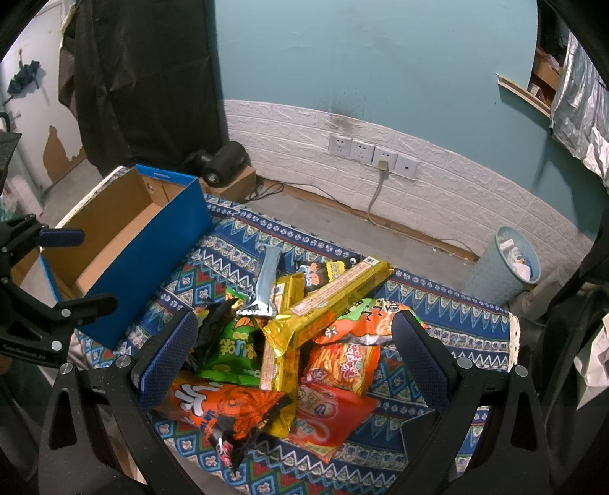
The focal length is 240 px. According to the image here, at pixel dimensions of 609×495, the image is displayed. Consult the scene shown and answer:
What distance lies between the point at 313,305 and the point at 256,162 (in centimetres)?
93.8

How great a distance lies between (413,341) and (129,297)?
36.3cm

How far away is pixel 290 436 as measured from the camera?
21.2 centimetres

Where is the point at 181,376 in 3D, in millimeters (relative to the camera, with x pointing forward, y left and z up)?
(208, 135, -144)

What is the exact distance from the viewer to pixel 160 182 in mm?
406

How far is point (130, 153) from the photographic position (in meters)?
0.594

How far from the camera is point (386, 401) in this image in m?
0.262

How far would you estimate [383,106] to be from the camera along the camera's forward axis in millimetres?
631

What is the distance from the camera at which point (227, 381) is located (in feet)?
0.776

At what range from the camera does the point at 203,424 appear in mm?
157

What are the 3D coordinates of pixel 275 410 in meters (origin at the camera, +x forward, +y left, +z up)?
(0.190, 0.027, -0.160)

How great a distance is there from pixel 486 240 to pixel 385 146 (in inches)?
22.17

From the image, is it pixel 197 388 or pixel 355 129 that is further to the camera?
pixel 355 129

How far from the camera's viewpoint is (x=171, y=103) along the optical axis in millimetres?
630

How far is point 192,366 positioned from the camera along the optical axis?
0.737 feet

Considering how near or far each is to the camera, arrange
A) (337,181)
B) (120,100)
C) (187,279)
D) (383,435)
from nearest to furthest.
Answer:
(383,435), (187,279), (120,100), (337,181)

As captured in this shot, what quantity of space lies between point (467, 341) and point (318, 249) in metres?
0.305

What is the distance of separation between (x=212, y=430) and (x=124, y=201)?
0.492 m

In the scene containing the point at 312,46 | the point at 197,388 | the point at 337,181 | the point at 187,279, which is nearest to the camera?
the point at 197,388

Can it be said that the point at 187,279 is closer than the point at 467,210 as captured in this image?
Yes

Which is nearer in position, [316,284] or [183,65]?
[316,284]

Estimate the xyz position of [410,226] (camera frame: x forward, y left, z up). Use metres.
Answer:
(0.913, -0.444, 0.087)

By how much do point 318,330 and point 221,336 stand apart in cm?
11.6
